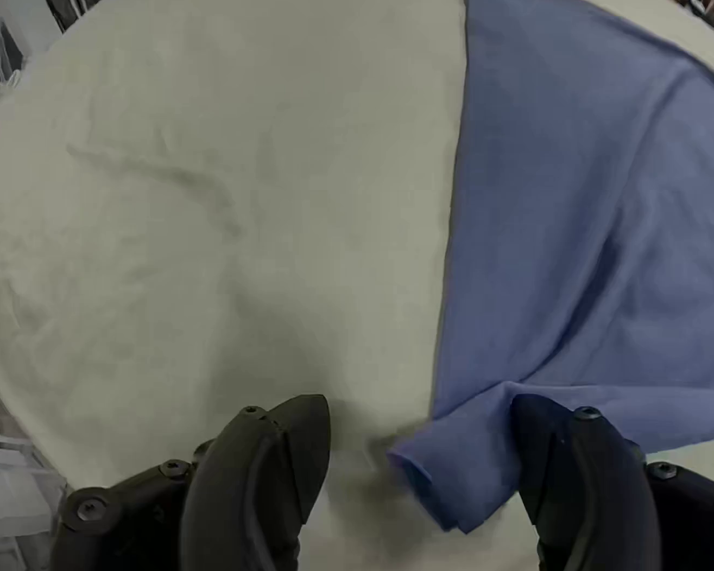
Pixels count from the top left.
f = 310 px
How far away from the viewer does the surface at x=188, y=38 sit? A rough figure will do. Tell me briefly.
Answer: I'd estimate 200 mm.
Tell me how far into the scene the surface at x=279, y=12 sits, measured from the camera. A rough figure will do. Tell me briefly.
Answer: 196 mm, roughly.
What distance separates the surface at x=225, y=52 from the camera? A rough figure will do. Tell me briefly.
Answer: It's roughly 198 mm from the lens.
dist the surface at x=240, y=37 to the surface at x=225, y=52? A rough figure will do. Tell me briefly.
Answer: My estimate is 18 mm.
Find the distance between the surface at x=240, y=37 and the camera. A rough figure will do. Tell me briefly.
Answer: Around 196 mm.
